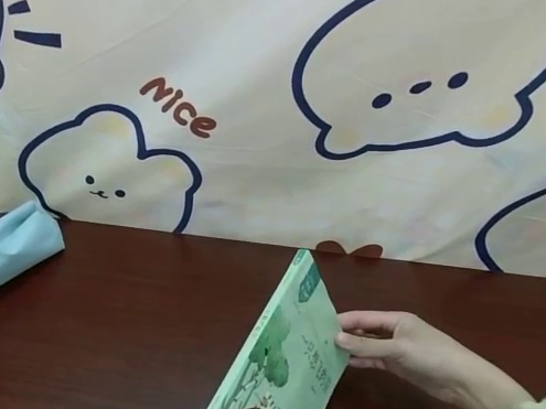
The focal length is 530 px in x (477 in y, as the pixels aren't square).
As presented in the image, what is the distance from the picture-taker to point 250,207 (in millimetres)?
714

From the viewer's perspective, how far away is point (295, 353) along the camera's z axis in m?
0.418

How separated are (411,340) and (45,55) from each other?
51.3cm

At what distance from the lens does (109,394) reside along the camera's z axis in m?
0.503

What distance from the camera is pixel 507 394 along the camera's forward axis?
44.8 cm

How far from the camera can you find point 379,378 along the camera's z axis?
22.10 inches

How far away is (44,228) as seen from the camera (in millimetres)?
651

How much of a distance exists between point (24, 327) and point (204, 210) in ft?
0.954

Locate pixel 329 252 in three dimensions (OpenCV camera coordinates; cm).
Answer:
(7.6, 7.5, 75.3)

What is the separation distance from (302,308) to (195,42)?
0.339 m

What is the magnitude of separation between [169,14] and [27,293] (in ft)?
1.323

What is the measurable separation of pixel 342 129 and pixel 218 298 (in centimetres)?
27.0

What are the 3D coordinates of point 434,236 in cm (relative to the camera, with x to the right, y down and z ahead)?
(20.4, 4.8, 73.0)

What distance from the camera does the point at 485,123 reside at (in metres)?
0.645

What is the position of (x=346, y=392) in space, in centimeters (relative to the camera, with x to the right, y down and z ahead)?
(7.5, 21.4, 54.8)

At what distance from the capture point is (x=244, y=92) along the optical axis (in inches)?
23.85

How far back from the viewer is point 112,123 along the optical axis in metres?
0.645
